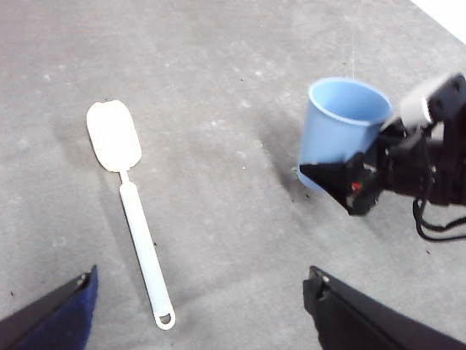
Query: In a horizontally flipped copy of this photo, is the cup seen at <344, 109> to the left or right of the brush seen at <137, 236>?
Options: left | right
Result: left
Query: Sweeping the cup seen at <344, 109> closer to the brush seen at <137, 236>: fingers go on which side of the cup seen at <344, 109>, left or right, in the camera view?
Options: right | left
Result: right
Query: If you crop this photo a little at a time from the bottom edge, which of the cup seen at <344, 109> or the brush seen at <137, 236> gets cut off first?
Options: the cup | the brush
Result: the brush
